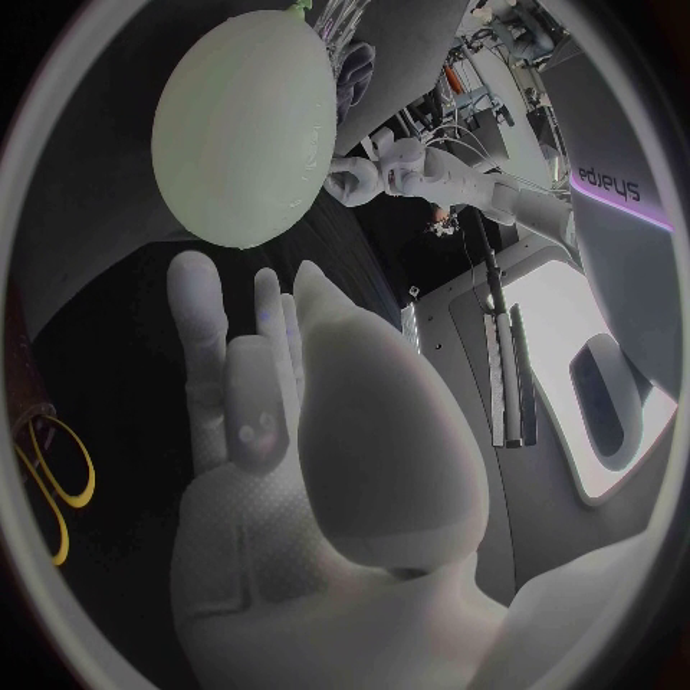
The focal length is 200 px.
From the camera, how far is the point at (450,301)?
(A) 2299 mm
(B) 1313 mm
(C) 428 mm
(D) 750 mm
(A) 2299 mm
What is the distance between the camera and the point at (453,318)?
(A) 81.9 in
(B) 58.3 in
(A) 81.9 in
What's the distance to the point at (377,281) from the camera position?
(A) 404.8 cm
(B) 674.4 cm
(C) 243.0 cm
(C) 243.0 cm
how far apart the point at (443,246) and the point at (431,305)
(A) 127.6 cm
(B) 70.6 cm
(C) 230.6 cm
(B) 70.6 cm
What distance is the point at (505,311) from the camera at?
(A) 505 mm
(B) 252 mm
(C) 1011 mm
(A) 505 mm
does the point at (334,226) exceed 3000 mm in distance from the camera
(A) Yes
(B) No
(B) No
